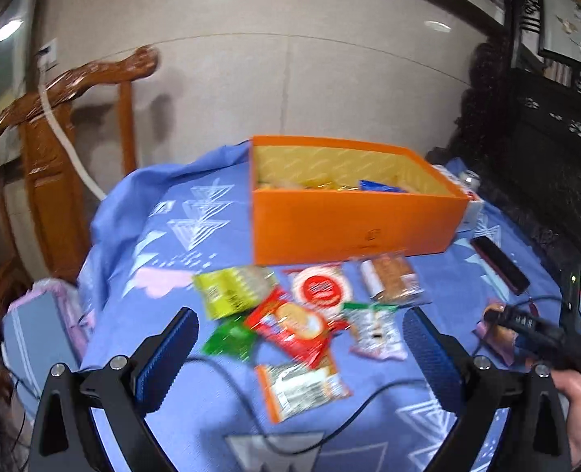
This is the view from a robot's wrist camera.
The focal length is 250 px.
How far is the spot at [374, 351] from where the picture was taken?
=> around 0.23m
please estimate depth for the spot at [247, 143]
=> around 0.55m
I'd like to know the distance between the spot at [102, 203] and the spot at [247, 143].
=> around 0.35m
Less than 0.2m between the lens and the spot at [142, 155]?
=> nope
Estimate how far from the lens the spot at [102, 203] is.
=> around 0.37m
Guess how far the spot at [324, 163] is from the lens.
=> around 0.48m
